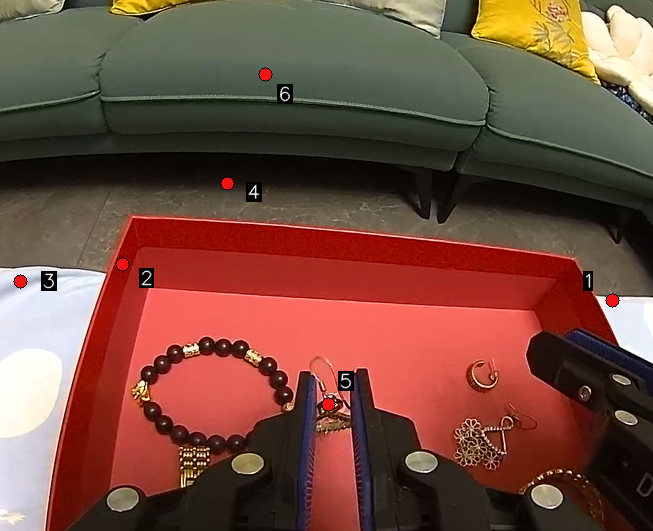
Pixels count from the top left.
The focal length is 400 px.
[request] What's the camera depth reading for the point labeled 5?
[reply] 176 mm
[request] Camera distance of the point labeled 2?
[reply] 159 mm
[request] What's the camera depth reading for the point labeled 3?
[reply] 186 mm
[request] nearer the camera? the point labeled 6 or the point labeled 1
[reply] the point labeled 1
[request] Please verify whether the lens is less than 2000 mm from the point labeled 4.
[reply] yes
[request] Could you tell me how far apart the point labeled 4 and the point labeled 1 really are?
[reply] 838 mm
